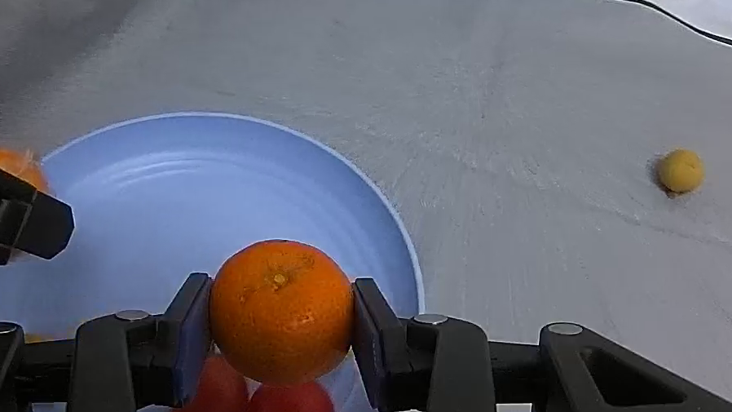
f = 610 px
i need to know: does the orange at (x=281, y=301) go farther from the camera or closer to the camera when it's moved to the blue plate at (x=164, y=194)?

Farther.

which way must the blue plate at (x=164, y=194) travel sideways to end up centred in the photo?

Right.

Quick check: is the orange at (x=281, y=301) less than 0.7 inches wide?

Nope.

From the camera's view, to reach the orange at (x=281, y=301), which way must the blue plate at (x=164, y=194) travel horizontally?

Right.

